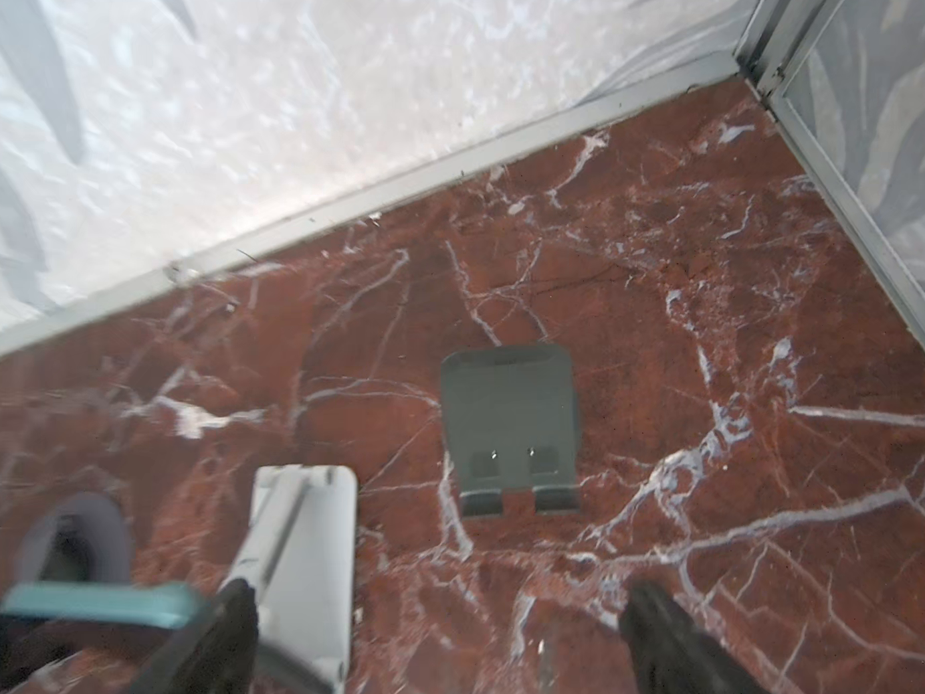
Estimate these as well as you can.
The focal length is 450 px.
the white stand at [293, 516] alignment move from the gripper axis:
left by 7.4 centimetres; down by 10.1 centimetres
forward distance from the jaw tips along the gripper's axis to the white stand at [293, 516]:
11.8 centimetres
